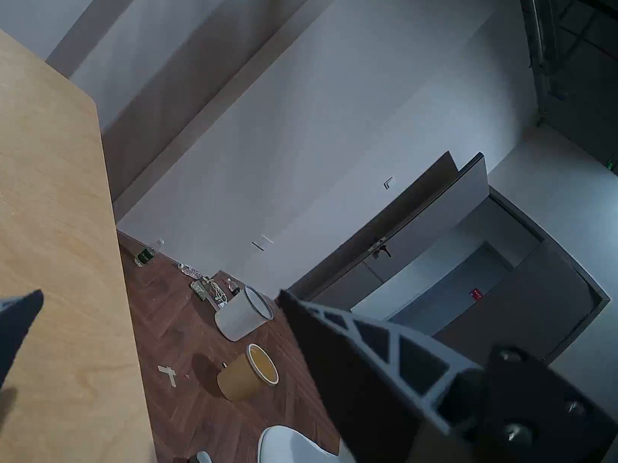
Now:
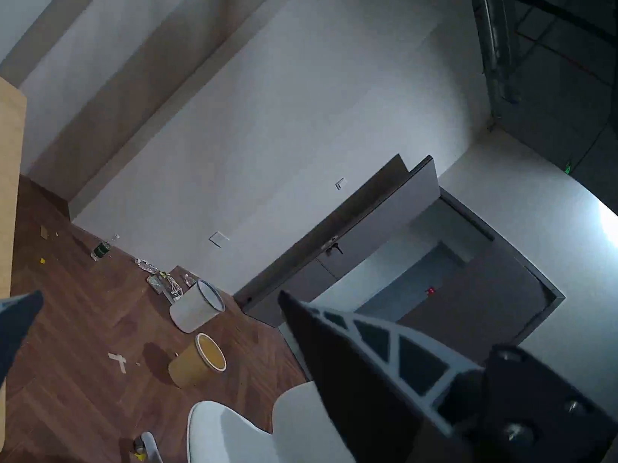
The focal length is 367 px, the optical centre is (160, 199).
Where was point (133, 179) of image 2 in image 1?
[177, 181]
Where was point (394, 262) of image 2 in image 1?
[439, 265]
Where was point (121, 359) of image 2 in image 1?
[171, 372]
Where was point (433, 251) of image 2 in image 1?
[477, 252]
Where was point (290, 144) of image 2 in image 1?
[341, 143]
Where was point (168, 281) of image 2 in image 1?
[211, 287]
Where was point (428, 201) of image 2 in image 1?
[477, 200]
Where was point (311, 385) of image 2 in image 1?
hidden
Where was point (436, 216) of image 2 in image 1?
[485, 216]
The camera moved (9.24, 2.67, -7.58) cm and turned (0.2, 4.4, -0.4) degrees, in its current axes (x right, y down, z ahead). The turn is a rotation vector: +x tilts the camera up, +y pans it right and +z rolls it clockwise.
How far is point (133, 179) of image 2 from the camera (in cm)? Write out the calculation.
Same point in image 1: (177, 181)
Lens distortion: small
Without the rotation = (177, 181) rotated by (-0.2, -4.4, 0.4) degrees = (149, 182)
Disparity in x = 149 - 133 = 16 px
Pixels from centre = 149 - 160 = -11 px
Depth = (focal length * move right - pixels from centre * move ahead) / disparity = (367 * 9.24 - (-11) * (-7.58)) / 16 = (3391.08 - 83.38) / 16 = 3307.7 / 16 = 206.7 cm
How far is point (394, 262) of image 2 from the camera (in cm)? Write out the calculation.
Same point in image 1: (439, 265)
Lens distortion: too large to triangulate
Depth by eye ≈ 490.8 cm
